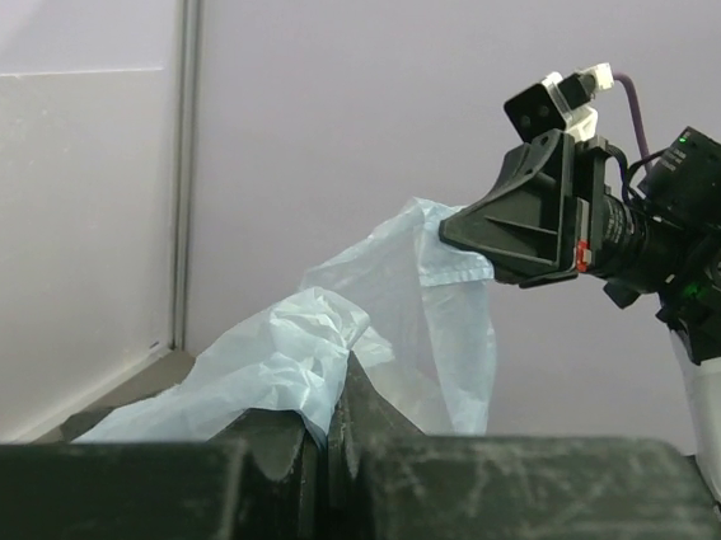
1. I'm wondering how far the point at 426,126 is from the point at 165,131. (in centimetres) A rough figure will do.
47 cm
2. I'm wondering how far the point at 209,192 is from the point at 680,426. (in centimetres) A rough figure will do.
87 cm
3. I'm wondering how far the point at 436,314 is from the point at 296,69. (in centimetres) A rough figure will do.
66 cm
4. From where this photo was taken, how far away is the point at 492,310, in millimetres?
871 mm
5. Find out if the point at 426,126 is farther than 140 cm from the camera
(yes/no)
No
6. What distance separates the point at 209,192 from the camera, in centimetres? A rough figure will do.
104 cm
